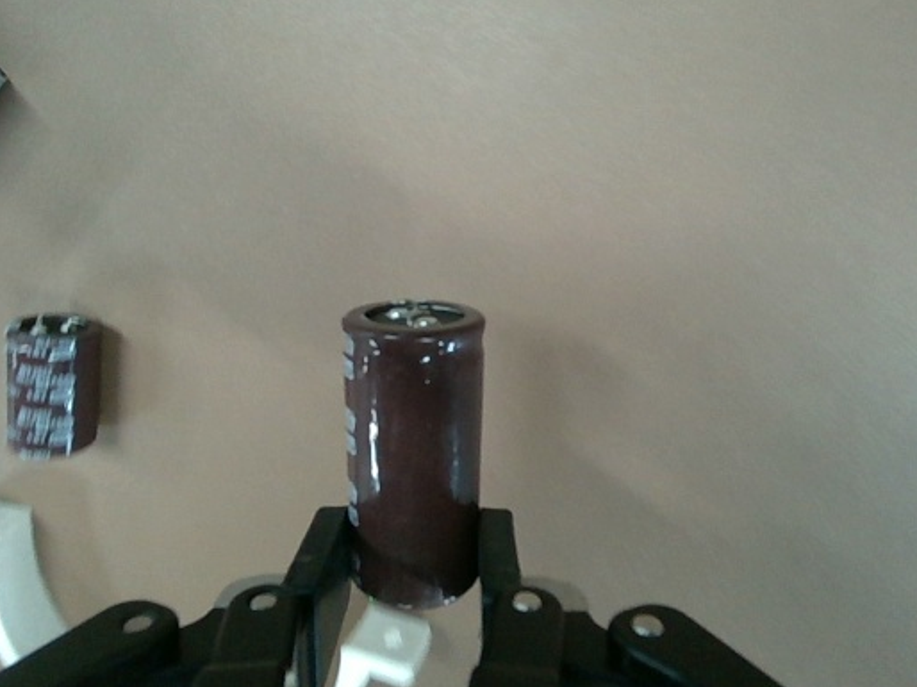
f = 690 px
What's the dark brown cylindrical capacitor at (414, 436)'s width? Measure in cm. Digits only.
2.9
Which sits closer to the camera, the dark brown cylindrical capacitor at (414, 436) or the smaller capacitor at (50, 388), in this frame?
dark brown cylindrical capacitor
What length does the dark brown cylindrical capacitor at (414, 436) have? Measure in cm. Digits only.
6.7
